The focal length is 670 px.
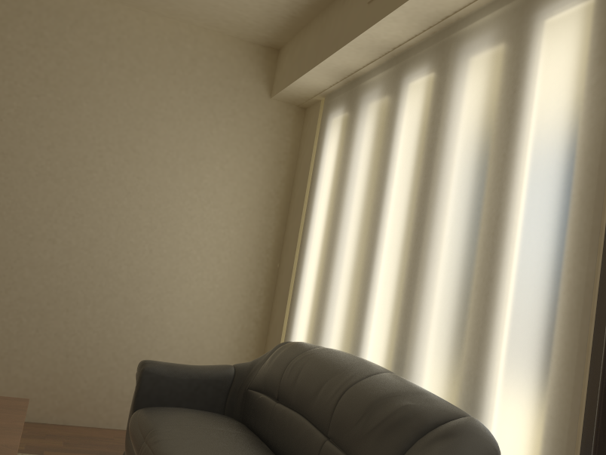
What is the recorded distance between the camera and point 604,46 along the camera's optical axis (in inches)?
87.6

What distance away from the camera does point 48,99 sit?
184 inches

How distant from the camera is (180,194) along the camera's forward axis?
4970 mm

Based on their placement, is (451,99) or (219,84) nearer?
(451,99)

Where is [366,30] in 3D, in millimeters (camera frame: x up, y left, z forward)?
(1055, -342, 3548)

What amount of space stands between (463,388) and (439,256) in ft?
1.99

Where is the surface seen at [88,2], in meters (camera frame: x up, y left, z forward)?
(1.62, 1.54, 4.78)

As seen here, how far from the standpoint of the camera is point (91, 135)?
4768 mm

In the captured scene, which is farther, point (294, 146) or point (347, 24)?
point (294, 146)

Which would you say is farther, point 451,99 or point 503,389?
point 451,99

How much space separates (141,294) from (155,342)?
1.20 ft

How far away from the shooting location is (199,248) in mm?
5008

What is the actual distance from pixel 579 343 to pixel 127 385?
3.52 m

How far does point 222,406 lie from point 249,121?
2248 mm

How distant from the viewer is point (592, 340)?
2.08 metres

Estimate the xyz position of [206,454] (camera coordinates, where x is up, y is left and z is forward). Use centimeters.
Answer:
(-92, 39, 276)

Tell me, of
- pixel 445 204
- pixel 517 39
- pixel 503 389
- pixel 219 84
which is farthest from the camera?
pixel 219 84

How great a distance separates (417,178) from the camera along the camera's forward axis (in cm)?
331

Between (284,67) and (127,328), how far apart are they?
7.32 ft

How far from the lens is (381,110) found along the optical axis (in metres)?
3.86

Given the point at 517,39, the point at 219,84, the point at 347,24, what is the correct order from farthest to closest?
1. the point at 219,84
2. the point at 347,24
3. the point at 517,39

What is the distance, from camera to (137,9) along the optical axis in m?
4.89

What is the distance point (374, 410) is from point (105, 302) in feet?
9.31
